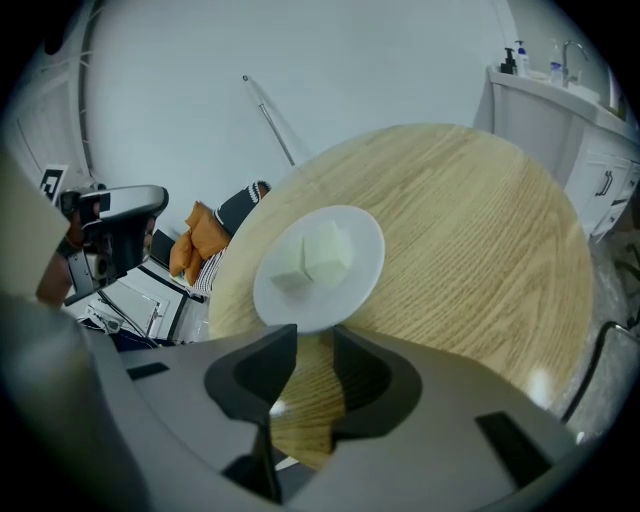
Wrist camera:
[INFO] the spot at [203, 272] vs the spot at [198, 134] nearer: The spot at [198, 134]
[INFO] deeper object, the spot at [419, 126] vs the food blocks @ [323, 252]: The spot at [419, 126]
